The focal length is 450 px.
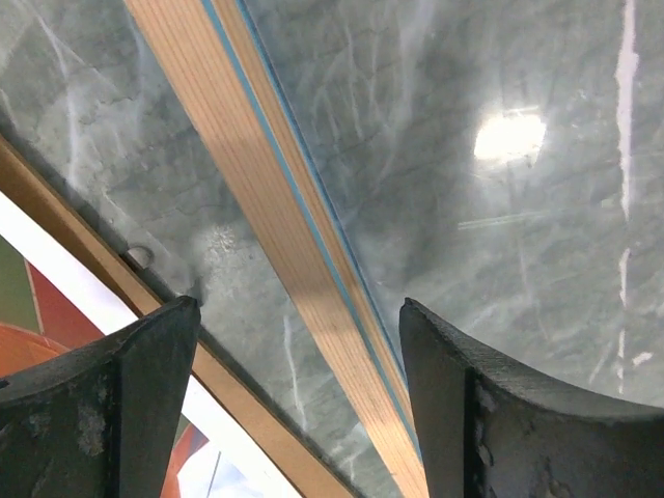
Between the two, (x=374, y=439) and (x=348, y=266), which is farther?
(x=374, y=439)

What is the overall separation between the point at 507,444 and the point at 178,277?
0.11 meters

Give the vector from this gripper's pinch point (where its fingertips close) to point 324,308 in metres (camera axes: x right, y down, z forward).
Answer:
(0.009, 0.003, 0.009)

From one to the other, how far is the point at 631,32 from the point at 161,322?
0.14 m

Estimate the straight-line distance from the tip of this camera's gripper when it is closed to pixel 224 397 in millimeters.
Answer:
55

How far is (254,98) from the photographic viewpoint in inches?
4.58

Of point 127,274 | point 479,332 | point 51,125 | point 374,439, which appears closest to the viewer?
point 51,125

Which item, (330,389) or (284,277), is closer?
(284,277)

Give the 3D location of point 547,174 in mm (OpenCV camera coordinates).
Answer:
(67, -23, 141)

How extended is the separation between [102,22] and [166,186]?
0.144ft

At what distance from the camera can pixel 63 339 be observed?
0.486 feet

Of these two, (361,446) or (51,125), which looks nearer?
(51,125)

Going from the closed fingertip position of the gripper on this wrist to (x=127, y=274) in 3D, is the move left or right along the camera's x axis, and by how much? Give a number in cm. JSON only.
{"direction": "left", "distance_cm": 5.3}

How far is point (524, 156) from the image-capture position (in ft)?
0.45

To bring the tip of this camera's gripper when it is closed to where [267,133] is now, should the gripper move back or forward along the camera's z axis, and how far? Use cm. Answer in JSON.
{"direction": "back", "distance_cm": 2.7}

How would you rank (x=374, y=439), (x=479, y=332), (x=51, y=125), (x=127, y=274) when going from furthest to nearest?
(x=374, y=439), (x=479, y=332), (x=127, y=274), (x=51, y=125)

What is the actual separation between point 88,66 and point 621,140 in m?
0.15

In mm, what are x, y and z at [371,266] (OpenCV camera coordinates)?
(13, 6, 152)

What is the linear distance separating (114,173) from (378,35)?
0.08 metres

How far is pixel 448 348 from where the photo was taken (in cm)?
9.8

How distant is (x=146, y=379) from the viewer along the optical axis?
0.10m

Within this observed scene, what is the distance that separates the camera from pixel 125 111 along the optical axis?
0.12 meters

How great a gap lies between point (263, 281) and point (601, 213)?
0.12m

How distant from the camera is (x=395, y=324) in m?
0.17

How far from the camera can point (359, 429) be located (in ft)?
0.65

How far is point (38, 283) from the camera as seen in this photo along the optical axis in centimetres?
13.5

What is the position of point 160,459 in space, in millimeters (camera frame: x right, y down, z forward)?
(-44, 53, 111)
